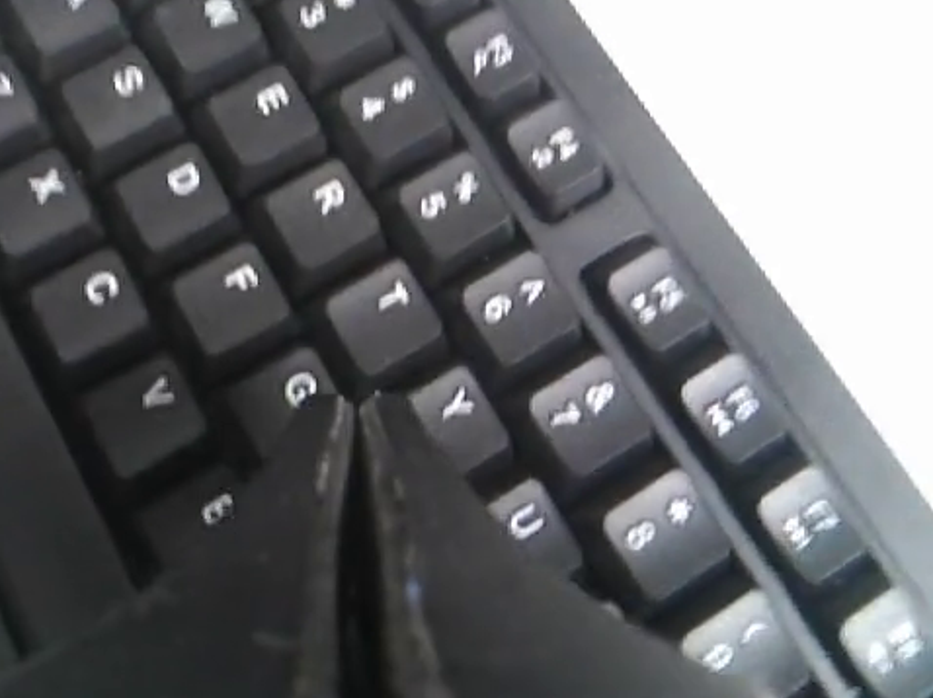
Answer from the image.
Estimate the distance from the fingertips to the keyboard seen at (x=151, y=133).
6.9 centimeters
